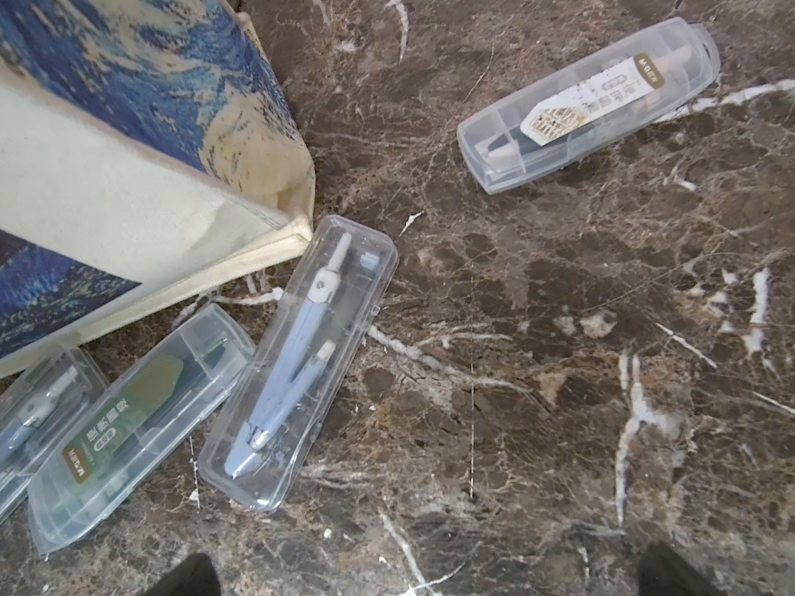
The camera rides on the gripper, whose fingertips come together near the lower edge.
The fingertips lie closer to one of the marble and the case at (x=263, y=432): the case.
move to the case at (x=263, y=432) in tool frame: Left 0.081 m, down 0.049 m, forward 0.103 m.
